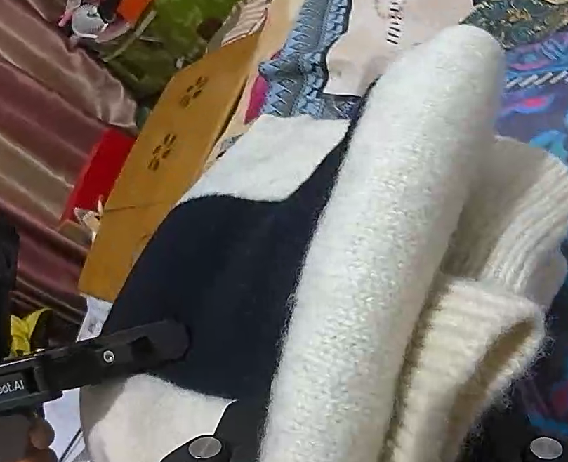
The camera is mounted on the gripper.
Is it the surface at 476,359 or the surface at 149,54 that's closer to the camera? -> the surface at 476,359
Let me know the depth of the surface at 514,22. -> 11.0 in
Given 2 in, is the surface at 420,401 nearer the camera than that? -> no
